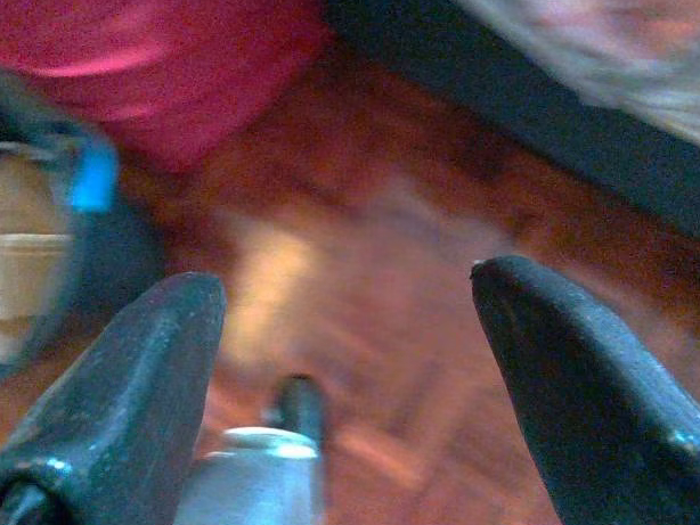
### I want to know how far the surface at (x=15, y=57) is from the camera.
~15.8 inches

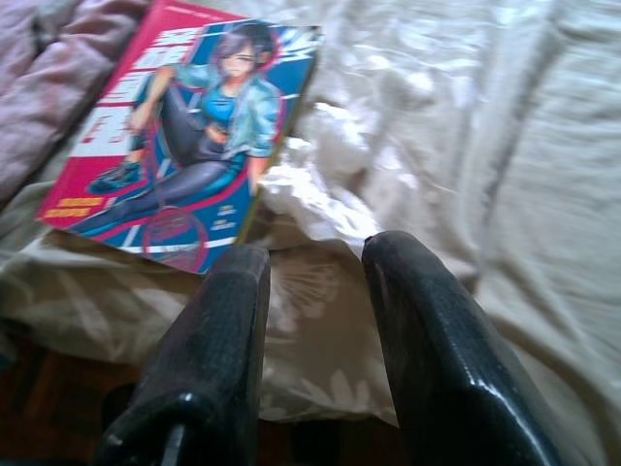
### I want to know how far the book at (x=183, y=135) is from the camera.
~11.2 inches

